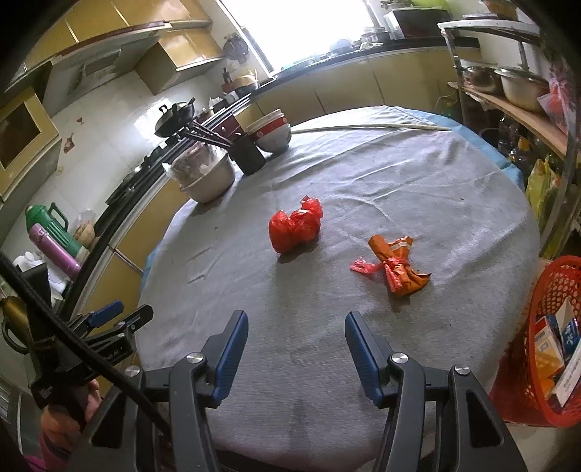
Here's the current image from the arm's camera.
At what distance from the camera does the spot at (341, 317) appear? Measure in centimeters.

Roughly 22.1 centimeters from the viewpoint.

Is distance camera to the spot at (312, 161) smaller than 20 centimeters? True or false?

False.

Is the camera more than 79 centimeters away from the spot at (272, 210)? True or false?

False.

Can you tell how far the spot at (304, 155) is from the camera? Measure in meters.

It's about 0.501 meters away.

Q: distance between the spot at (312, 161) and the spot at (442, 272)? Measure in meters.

About 0.368 meters apart.

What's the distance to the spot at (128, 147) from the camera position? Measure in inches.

It's 39.6 inches away.

